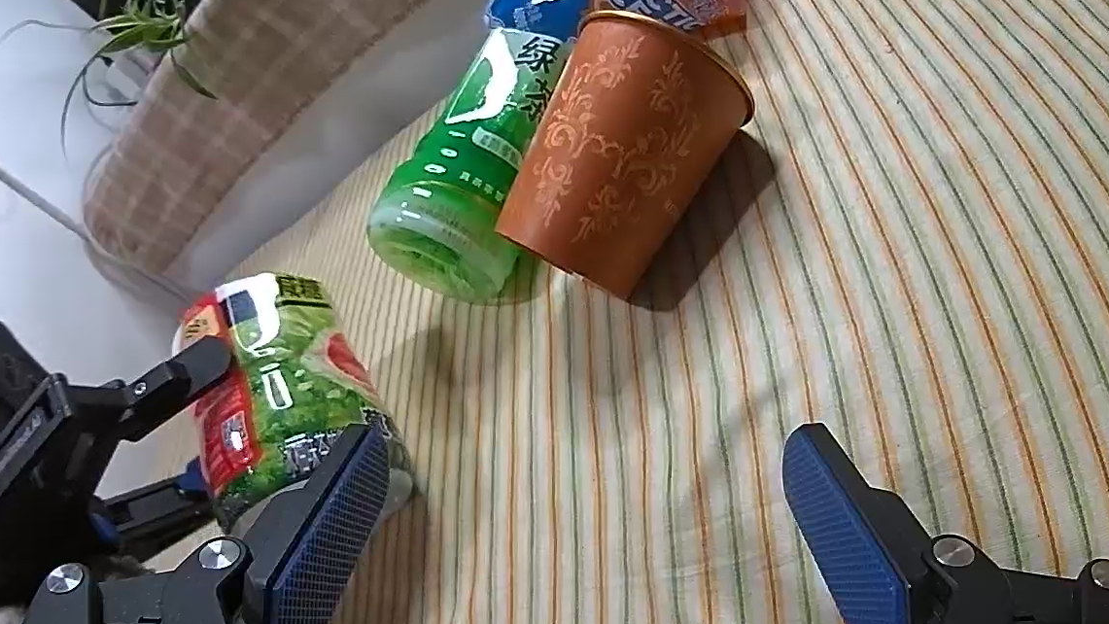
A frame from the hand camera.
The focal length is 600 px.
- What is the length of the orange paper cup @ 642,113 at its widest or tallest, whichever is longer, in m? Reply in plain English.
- Estimated 0.085 m.
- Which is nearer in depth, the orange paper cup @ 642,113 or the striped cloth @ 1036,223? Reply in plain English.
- the striped cloth
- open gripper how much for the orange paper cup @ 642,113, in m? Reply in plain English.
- Around 0.056 m across.
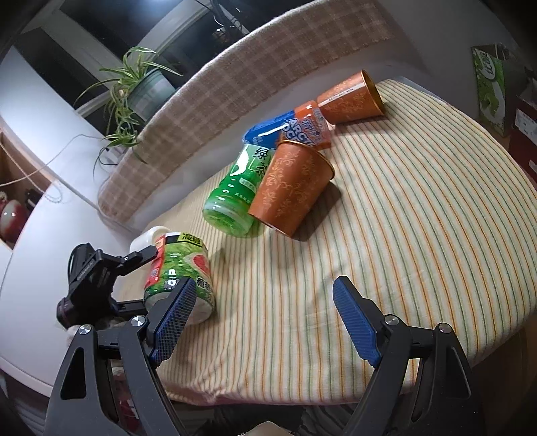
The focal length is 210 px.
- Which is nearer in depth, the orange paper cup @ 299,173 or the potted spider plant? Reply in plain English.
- the orange paper cup
